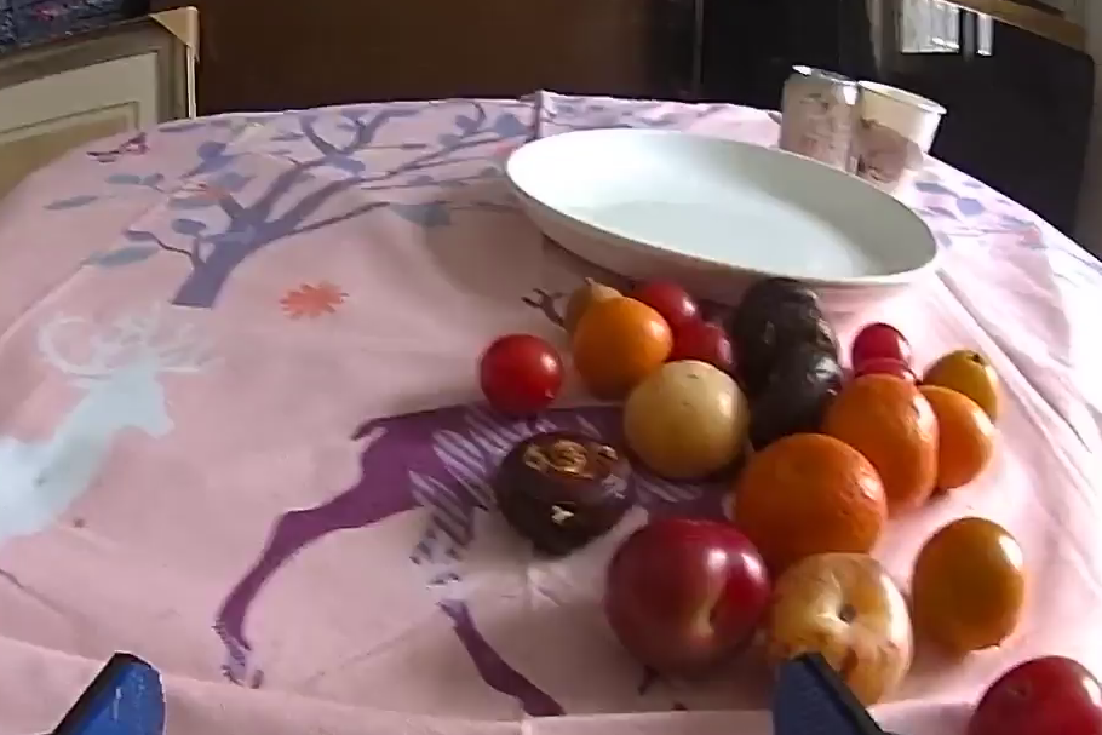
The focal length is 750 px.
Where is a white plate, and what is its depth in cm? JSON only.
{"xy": [716, 217], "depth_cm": 43.0}
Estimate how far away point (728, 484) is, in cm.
24.1
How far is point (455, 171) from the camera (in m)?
0.517
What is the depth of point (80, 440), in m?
0.260
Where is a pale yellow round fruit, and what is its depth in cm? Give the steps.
Pixel: (682, 414)
Endpoints: (686, 361), (686, 478)
Size in the image = 478 − 361 = 117 px
True size ≈ 3.9 cm
Depth = focal length × true size / size in the image = 750 × 3.9 / 117 = 25.0 cm
